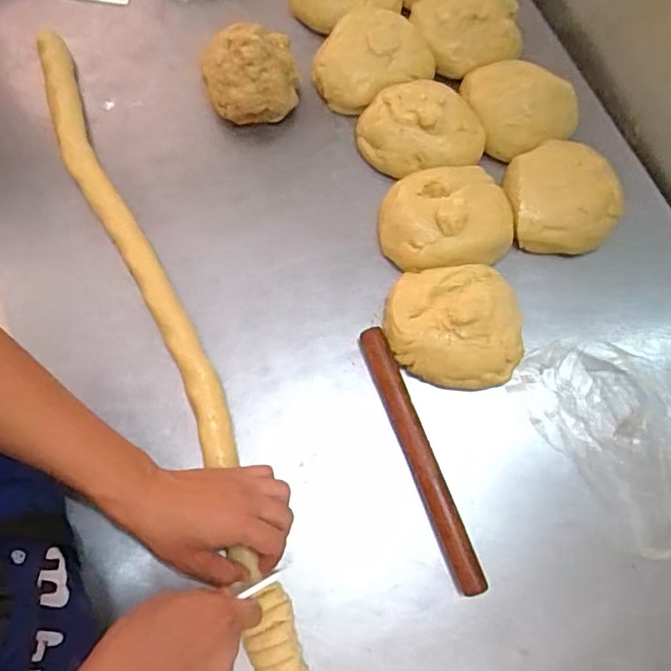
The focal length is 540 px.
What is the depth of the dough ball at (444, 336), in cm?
58.9
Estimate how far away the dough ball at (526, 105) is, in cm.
68.1
